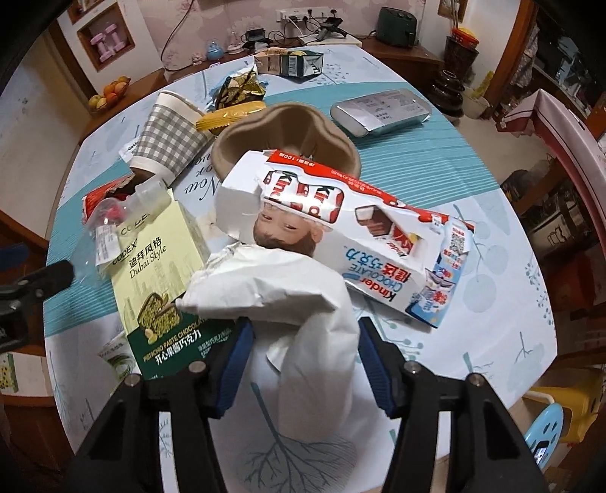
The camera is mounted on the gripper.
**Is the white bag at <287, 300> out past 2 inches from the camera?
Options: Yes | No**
Yes

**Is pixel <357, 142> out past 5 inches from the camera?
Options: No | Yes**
Yes

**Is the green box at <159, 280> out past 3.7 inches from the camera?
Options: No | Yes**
Yes

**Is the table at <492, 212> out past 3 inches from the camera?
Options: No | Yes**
Yes

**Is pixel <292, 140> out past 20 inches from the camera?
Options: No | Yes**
No

